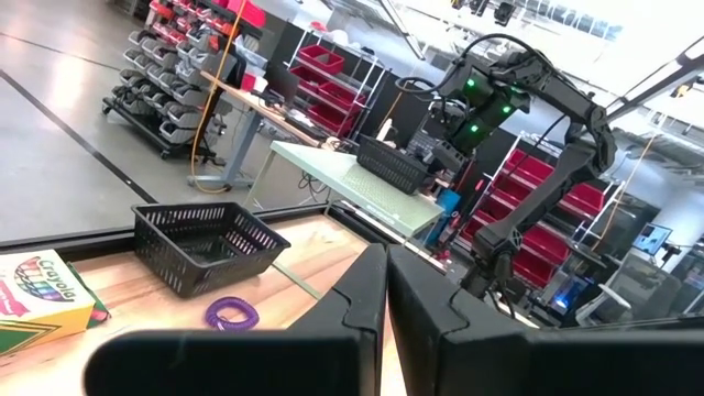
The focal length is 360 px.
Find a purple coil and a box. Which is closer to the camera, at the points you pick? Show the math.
Purple coil: at (235, 303), depth ~ 38.4 cm
Box: at (47, 303), depth ~ 24.9 cm
Comparison: 24.9 < 38.4
Closer to the camera: box
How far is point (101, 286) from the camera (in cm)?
31.9
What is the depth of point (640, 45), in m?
3.082
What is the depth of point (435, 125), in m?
0.647
